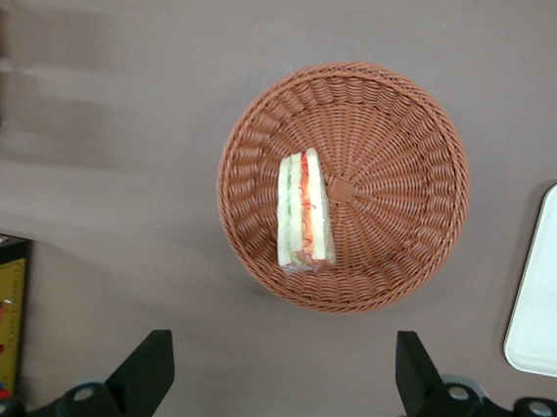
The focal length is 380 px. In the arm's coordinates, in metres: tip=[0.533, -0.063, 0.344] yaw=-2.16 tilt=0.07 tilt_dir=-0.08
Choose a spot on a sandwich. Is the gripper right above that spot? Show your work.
Sandwich: at (304, 223)
Going straight down, the gripper lands at: (309, 241)
Offset right in the picture ≈ -0.005 m
Offset up in the picture ≈ 0.017 m
Picture right, in the arm's axes = (cos(yaw), sin(yaw)) = (cos(-2.16), sin(-2.16)) = (-0.556, -0.831)
Picture up, in the arm's axes = (-sin(yaw), cos(yaw)) = (0.831, -0.556)
Move = offset right · picture right + offset up · picture up = -0.005 · (-0.556, -0.831) + 0.017 · (0.831, -0.556) = (0.017, -0.005) m
Goal = tip + move = (0.533, -0.063) + (0.017, -0.005) = (0.550, -0.068) m
Length of the move = √(0.017² + (-0.005)²) = 0.018 m
Lined up (within 0.02 m)? 0.018 < 0.02, so yes
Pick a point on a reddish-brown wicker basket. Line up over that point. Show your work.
Reddish-brown wicker basket: at (392, 170)
Going straight down, the gripper lands at: (309, 241)
Offset right in the picture ≈ 0.099 m
Offset up in the picture ≈ 0.071 m
Picture right, in the arm's axes = (cos(yaw), sin(yaw)) = (cos(-2.16), sin(-2.16)) = (-0.556, -0.831)
Picture up, in the arm's axes = (-sin(yaw), cos(yaw)) = (0.831, -0.556)
Move = offset right · picture right + offset up · picture up = 0.099 · (-0.556, -0.831) + 0.071 · (0.831, -0.556) = (0.004, -0.122) m
Goal = tip + move = (0.533, -0.063) + (0.004, -0.122) = (0.537, -0.185) m
Length of the move = √(0.004² + (-0.122)²) = 0.122 m
Already lined up (within 0.02 m)? 0.122 ≥ 0.02, so no
